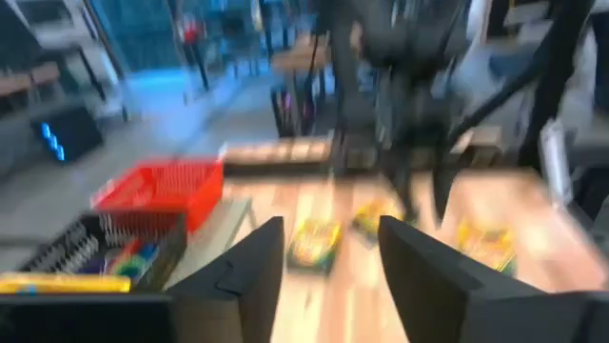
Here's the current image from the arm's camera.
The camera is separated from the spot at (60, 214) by 218.1 centimetres.
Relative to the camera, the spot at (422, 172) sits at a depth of 69.5 centimetres.
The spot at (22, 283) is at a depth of 30.2 centimetres.
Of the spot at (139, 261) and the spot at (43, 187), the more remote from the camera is the spot at (43, 187).
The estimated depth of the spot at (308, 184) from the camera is 73.2 centimetres.
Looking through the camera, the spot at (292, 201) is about 68.5 centimetres away.
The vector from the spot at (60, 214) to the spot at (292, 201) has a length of 229.9 centimetres.
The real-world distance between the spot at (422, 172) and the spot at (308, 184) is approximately 26.2 centimetres.
